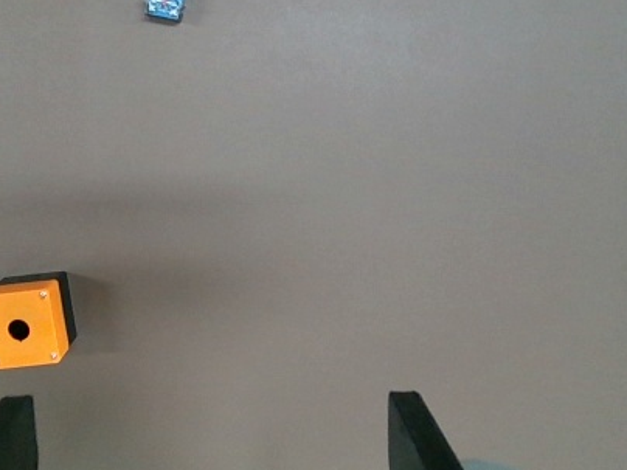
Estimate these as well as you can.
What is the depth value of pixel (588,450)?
75.2 cm
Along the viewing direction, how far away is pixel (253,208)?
64.1 cm
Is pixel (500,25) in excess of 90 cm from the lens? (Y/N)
N
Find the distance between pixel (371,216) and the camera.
65.8 cm
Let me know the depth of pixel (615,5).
63.3 cm
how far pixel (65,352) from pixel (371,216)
37.1 cm
